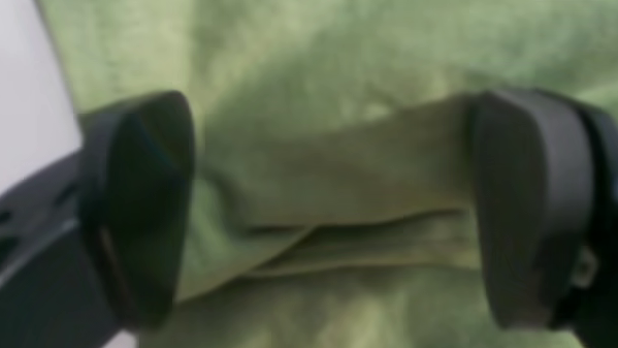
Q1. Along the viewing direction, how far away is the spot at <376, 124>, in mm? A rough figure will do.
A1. about 111 millimetres

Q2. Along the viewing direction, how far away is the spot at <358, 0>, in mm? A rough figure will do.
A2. about 120 millimetres

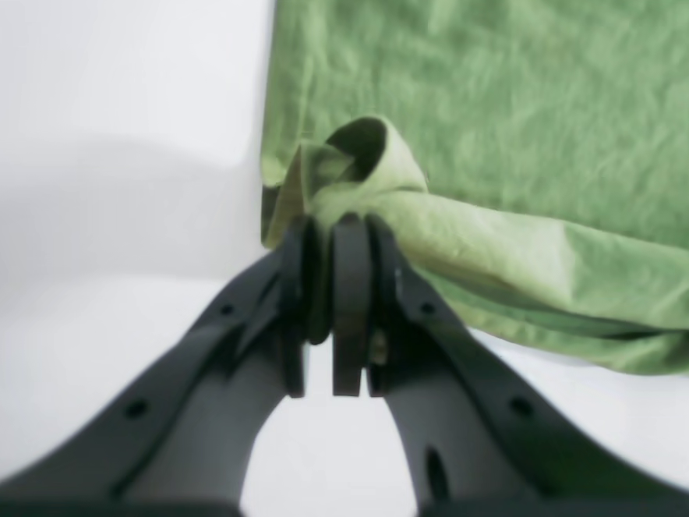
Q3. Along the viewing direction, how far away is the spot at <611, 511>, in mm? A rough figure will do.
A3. about 41 millimetres

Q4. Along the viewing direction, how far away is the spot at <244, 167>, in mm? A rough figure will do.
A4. about 188 millimetres

